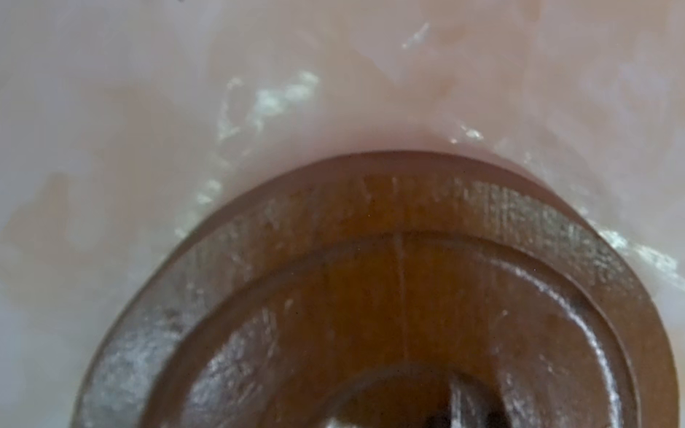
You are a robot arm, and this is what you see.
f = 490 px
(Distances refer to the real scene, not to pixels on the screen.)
Pixel 252,144 and pixel 447,45 sit about 36 mm from each other.
Pixel 472,347 and pixel 143,280 sit about 58 mm from each other.
Pixel 41,276 and pixel 269,286 sit about 38 mm from each other.
The estimated depth of pixel 269,286 from the camera is 87 mm.
The depth at pixel 108,289 is 98 mm.
Pixel 447,45 lies at roughly 79 mm from the camera.
The range from the camera to pixel 41,276 is 98 mm.
